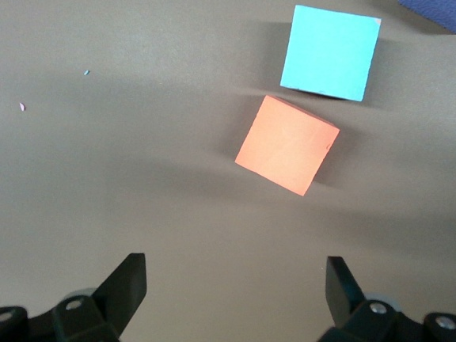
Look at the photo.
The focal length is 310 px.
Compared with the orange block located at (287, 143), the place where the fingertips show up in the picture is lower.
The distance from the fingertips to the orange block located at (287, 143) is 109 millimetres.
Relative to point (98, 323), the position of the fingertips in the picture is higher.
